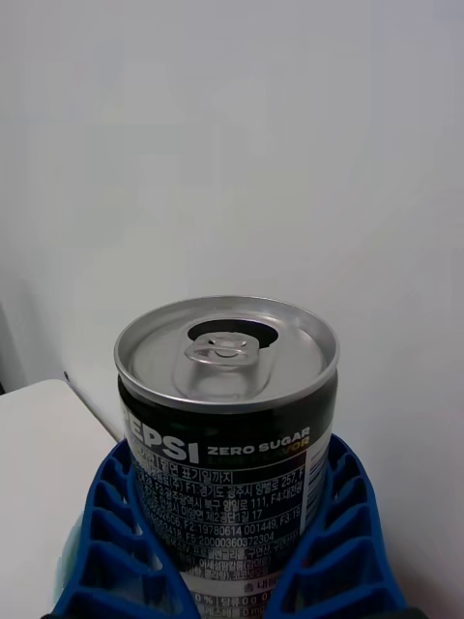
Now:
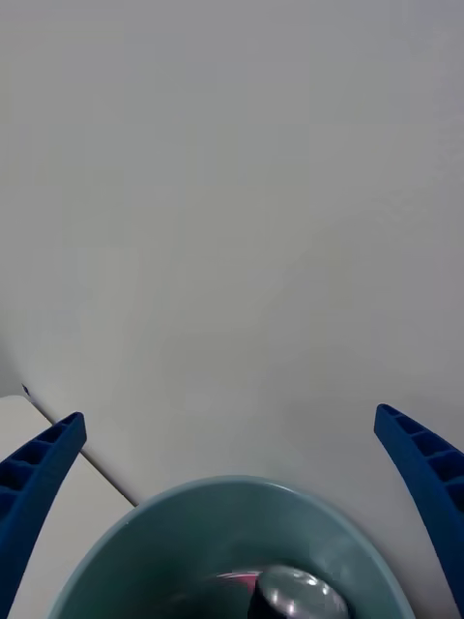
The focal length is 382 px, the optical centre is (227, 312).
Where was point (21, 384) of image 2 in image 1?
[63, 371]
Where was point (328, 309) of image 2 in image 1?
[313, 299]
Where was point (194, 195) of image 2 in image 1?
[219, 207]
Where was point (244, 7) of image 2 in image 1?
[260, 71]
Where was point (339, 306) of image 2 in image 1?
[321, 297]
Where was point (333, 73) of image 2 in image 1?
[319, 122]
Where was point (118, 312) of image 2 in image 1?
[152, 303]
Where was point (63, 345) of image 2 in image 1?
[103, 333]
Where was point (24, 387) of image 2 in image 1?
[65, 373]
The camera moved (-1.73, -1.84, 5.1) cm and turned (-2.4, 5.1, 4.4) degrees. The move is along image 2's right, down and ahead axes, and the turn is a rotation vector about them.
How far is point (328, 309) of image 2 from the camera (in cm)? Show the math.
Same point in image 1: (313, 299)
Lens distortion: small
With the camera's turn undone = (313, 299) rotated by (2.4, -5.1, -4.4) degrees = (276, 278)
Parallax in x = 276 - 328 = -52 px
Pixels from centre = 276 - 227 = 49 px
Depth = (focal length * move right - pixels from centre * move ahead) / parallax = (382 * (-1.73) - 49 * 5.1) / (-52) = (-660.86 - 249.9) / (-52) = -910.76 / (-52) = 17.5 cm
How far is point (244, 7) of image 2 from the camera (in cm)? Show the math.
Same point in image 1: (260, 71)
Lens distortion: too large to triangulate
Depth by eye: about 15.4 cm
